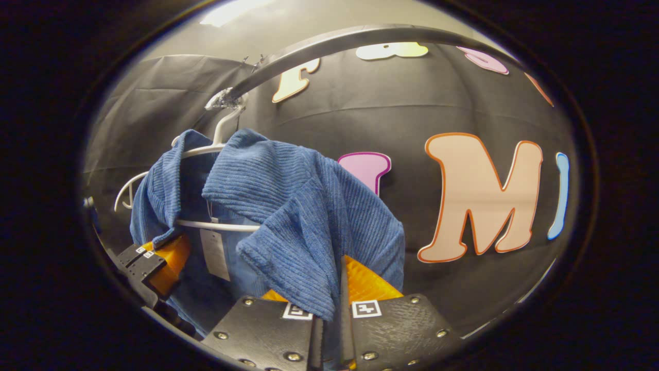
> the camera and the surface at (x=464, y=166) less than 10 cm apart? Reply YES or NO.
NO
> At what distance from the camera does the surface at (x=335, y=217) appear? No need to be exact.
Approximately 14 cm
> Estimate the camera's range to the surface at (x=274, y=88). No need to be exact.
Approximately 51 cm
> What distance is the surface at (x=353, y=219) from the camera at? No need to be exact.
Approximately 16 cm
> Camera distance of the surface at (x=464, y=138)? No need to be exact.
Approximately 22 cm
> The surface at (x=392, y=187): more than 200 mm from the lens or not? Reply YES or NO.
YES
